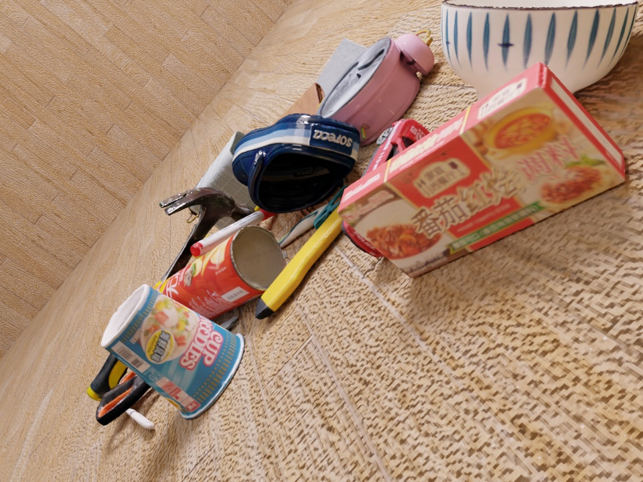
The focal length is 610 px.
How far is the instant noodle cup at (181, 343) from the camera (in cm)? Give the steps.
Opposite edges: (123, 301), (226, 387)
Actual size across the line of sight: about 12.8 cm
Size in pixels = sqrt((226 - 123)^2 + (387 - 301)^2) = 134 px
Distance = focal length * actual size / size in pixels = 610 * 12.8 / 134 = 58.3 cm
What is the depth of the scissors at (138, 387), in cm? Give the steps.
Opposite edges: (97, 422), (234, 313)
Actual size across the line of sight: about 20.2 cm
Size in pixels = sqrt((234 - 97)^2 + (422 - 313)^2) = 175 px
Distance = focal length * actual size / size in pixels = 610 * 20.2 / 175 = 70.4 cm
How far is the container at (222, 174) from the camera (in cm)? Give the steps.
Opposite edges: (237, 131), (251, 213)
Actual size across the line of sight: about 11.9 cm
Size in pixels = sqrt((251 - 237)^2 + (213 - 131)^2) = 83 px
Distance = focal length * actual size / size in pixels = 610 * 11.9 / 83 = 87.5 cm
